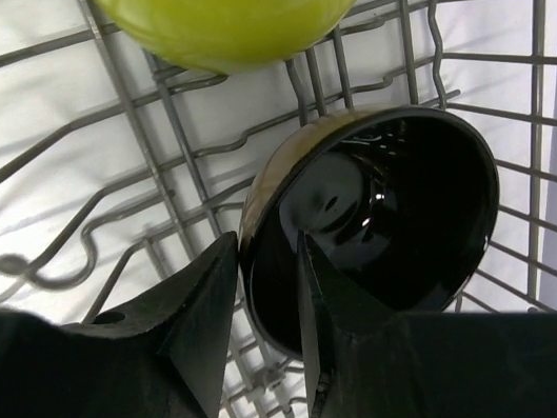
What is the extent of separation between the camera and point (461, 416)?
30mm

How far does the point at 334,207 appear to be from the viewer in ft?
0.652

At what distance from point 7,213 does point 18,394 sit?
0.497 feet

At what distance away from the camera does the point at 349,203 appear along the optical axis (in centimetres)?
20.1

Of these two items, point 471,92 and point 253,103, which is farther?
point 471,92

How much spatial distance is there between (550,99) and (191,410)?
0.324 m

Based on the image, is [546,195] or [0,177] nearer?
[0,177]

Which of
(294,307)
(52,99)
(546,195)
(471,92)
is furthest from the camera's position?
(546,195)

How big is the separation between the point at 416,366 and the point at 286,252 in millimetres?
159

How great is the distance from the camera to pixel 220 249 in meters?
0.125

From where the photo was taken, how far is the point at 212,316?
0.097m

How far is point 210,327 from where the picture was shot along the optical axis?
0.315 ft

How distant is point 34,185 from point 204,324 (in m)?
0.111

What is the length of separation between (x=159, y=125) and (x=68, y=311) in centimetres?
9.1

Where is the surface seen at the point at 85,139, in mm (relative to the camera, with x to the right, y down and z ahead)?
(-76, -27, 162)

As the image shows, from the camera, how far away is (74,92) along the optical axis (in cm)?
15.4

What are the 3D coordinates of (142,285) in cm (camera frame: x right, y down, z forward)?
(-6.3, 3.6, 19.5)

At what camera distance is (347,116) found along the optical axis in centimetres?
14.2

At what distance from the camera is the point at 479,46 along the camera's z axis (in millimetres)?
233

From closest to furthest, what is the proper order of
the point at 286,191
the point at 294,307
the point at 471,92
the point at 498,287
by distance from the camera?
the point at 286,191
the point at 294,307
the point at 471,92
the point at 498,287

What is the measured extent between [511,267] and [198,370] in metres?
0.315

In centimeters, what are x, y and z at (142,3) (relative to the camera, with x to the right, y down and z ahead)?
(-4.1, -6.3, 12.3)
